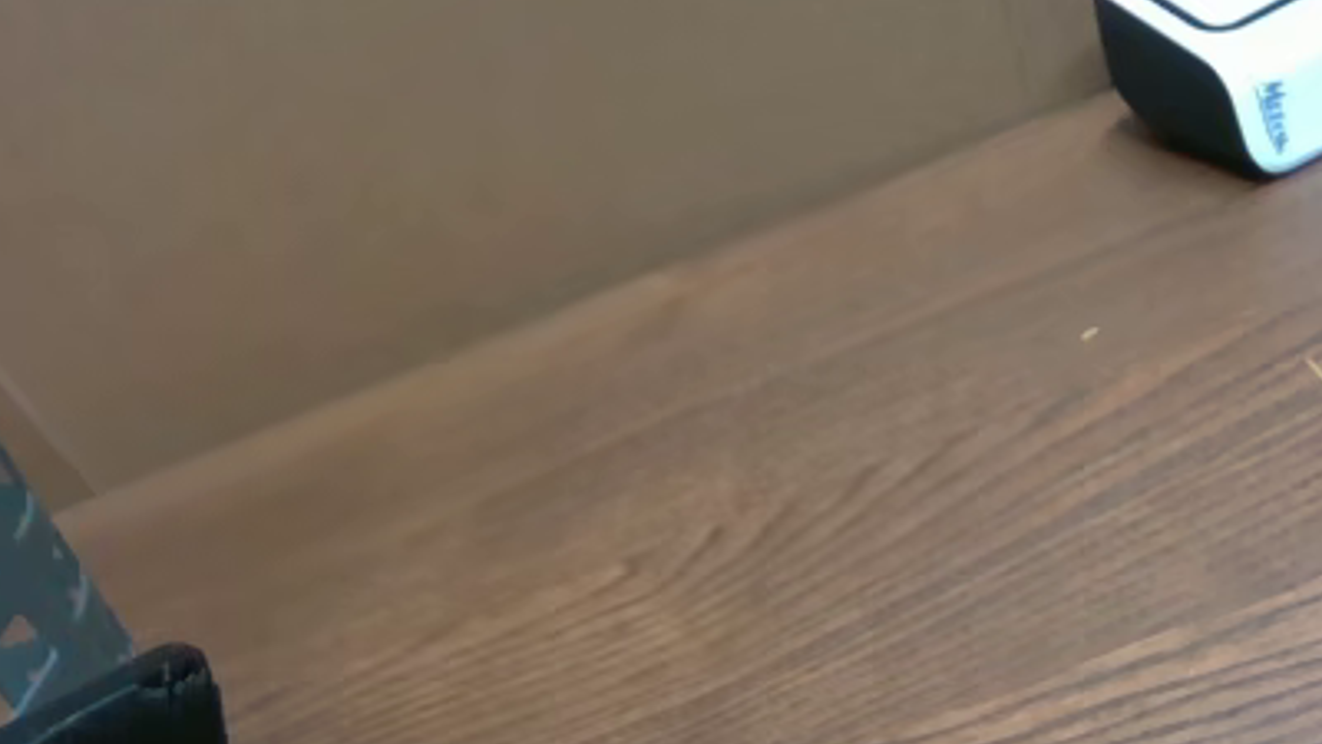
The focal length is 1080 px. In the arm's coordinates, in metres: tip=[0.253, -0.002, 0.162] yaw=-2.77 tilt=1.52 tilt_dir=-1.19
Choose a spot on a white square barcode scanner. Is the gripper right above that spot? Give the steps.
White square barcode scanner: pixel (1247, 24)
Spot straight below the gripper: below the image
Gap right in the image ≈ 0.183 m
Gap up in the image ≈ 0.399 m
Image right, in the arm's axes = (cos(yaw), sin(yaw)) = (cos(-2.77), sin(-2.77)) = (-0.932, -0.363)
Image up, in the arm's axes = (-sin(yaw), cos(yaw)) = (0.363, -0.932)
Move = gap right × image right + gap up × image up = 0.183 × (-0.932, -0.363) + 0.399 × (0.363, -0.932) = (-0.026, -0.438) m
New position = tip + move = (0.253, -0.002) + (-0.026, -0.438) = (0.227, -0.440) m
Distance to move = √((-0.026)² + (-0.438)²) = 0.439 m
Lined up (within 0.02 m)? 0.439 ≥ 0.02, so no
